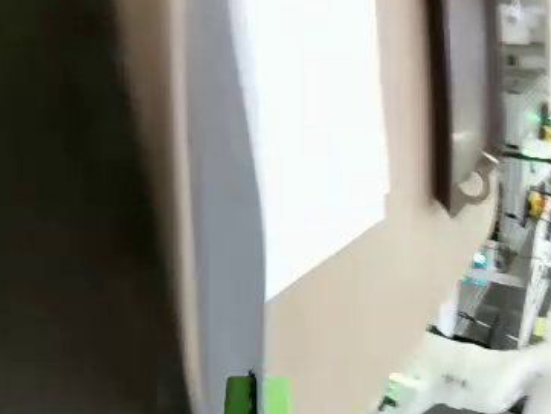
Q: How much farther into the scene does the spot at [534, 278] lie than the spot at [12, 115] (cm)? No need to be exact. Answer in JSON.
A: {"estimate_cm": 200}
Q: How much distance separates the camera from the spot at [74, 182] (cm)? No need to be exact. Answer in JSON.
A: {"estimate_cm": 23}
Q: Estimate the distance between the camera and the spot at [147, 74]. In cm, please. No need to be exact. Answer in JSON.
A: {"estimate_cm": 26}
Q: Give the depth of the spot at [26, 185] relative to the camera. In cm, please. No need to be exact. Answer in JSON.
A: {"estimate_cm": 21}
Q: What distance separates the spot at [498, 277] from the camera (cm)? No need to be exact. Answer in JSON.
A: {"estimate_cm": 242}
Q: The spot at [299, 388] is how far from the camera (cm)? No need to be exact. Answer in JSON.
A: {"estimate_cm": 44}
